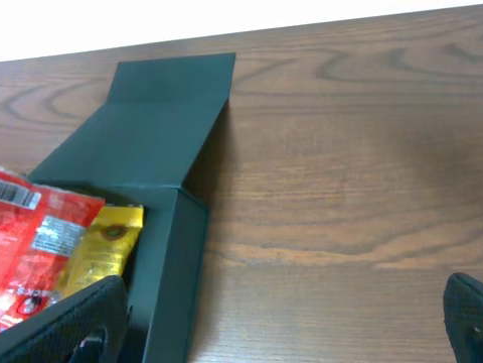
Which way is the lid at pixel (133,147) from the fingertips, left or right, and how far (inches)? Looks like 7.0 in left.
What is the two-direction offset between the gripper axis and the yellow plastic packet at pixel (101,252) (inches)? Go 8.2 in left and 6.3 in down.
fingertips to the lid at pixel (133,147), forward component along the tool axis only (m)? 0.297 m along the approach axis.
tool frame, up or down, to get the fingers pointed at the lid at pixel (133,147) You'd move down.
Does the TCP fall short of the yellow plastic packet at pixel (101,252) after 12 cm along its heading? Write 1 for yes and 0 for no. 1
